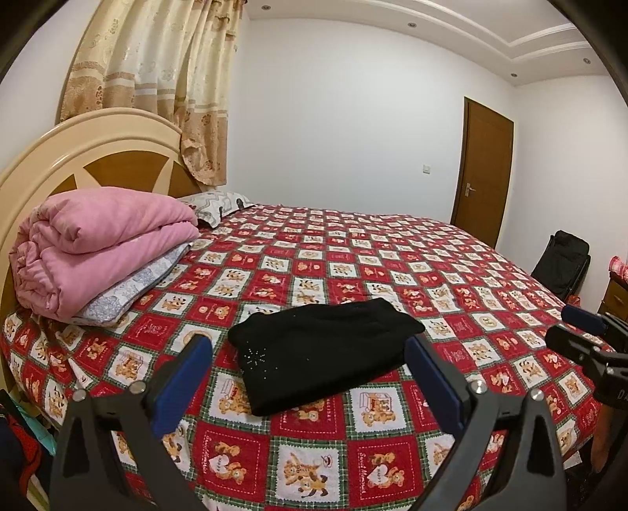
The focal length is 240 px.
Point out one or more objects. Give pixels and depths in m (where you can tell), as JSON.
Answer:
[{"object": "bedspread", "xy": [353, 444], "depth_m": 0.237}, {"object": "pants", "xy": [326, 354], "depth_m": 0.330}, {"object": "headboard", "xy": [90, 138]}, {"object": "rolled pink blanket", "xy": [102, 244], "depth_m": 0.336}]

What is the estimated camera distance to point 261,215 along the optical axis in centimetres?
124.2

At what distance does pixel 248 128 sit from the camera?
2.086 metres

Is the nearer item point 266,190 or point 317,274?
point 317,274

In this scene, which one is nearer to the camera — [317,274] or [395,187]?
[317,274]

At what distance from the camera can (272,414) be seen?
0.270 m

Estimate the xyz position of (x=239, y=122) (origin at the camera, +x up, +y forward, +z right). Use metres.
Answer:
(1.476, 2.057, -0.684)

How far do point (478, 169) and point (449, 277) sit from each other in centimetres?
241.1

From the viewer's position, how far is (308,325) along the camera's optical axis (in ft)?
1.243

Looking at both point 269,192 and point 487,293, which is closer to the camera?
point 487,293

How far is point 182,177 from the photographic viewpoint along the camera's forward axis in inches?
46.79

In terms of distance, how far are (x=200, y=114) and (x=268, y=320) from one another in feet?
5.094

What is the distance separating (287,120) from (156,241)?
6.872 feet

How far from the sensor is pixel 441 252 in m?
0.946

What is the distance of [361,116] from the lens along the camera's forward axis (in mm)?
2031

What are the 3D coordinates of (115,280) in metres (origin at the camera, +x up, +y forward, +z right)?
(-0.025, 0.370, -0.384)

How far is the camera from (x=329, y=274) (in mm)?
656

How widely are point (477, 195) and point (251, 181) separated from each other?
8.571 feet
